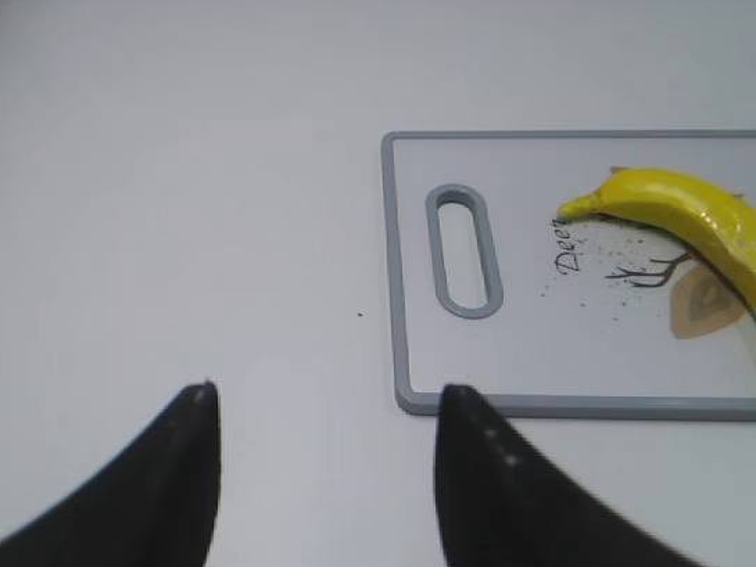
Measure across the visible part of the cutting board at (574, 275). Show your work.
Actual span ~ 19.9 cm
Edges: (389, 275), (716, 275)
Apparent span = 716 - 389 = 327 px
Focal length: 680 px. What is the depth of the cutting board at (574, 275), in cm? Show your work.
Depth = focal length * actual span / apparent span = 680 * 19.9 / 327 = 41.4 cm
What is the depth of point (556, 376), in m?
0.38
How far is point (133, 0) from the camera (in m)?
0.69
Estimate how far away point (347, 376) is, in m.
0.39
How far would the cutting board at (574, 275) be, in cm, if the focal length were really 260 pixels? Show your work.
Depth = focal length * actual span / apparent span = 260 * 19.9 / 327 = 15.8 cm
